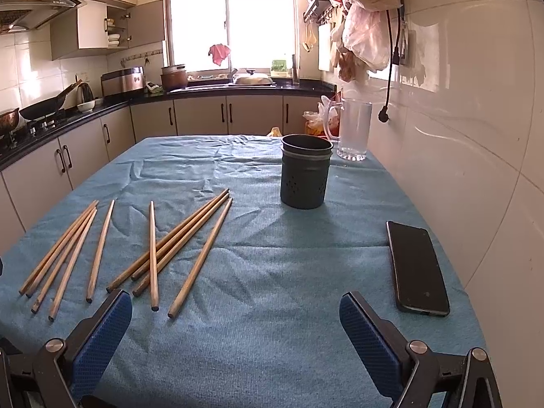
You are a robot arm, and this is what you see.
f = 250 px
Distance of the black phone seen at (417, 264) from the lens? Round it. Close to 26 cm.
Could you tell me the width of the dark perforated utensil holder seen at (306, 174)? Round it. roughly 7 cm
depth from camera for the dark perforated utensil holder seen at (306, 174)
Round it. Maybe 36 cm.
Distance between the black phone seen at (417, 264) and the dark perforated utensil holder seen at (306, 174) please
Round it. 20 cm or so.
